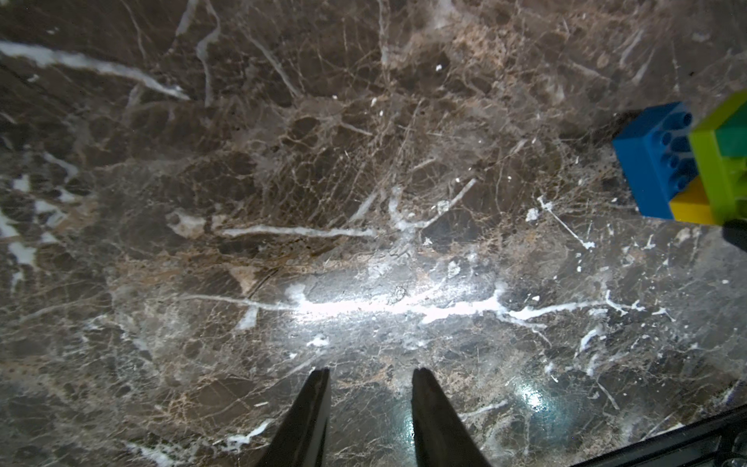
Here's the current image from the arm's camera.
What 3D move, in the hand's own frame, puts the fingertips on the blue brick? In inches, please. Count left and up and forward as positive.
-6.7, 2.4, 3.9
